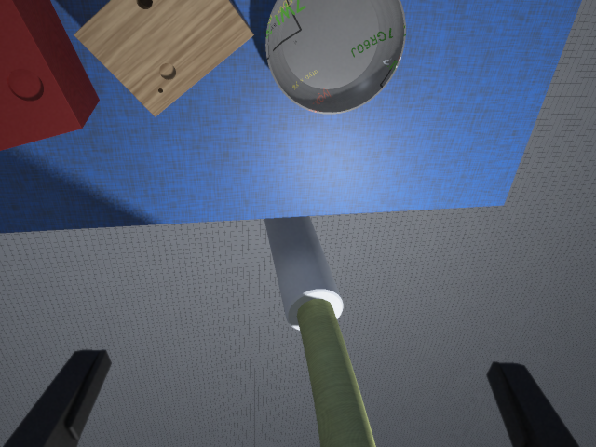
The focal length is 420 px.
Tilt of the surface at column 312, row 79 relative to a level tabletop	0 degrees
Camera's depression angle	54 degrees
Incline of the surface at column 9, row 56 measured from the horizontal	0 degrees
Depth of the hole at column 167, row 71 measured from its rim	0.4 cm
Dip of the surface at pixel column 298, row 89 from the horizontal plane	45 degrees
